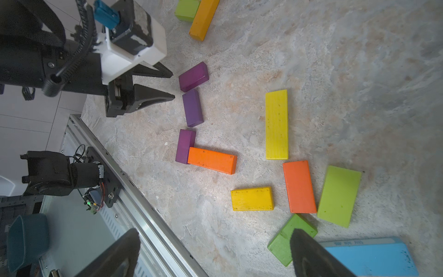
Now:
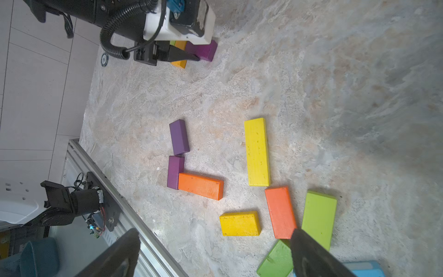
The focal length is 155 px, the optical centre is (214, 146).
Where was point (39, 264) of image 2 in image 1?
[28, 240]
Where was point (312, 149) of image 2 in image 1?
[336, 123]
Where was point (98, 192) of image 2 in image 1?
[99, 166]
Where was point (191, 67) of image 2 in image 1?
[210, 40]
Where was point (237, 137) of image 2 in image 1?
[255, 112]
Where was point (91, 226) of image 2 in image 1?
[88, 202]
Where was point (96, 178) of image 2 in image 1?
[97, 153]
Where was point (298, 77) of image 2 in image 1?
[326, 51]
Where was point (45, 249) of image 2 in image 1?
[35, 226]
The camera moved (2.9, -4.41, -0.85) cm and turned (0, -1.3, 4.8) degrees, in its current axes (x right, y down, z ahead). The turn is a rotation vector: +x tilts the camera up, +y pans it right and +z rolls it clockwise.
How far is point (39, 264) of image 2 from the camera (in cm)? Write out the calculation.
Match in image 1: (28, 240)
Lens distortion: small, but non-square pixels can throw off triangulation
Estimated depth: about 58.9 cm
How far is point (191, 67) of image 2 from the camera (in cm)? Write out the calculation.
Match in image 1: (210, 40)
Lens distortion: small, but non-square pixels can throw off triangulation
Estimated depth: about 31.1 cm
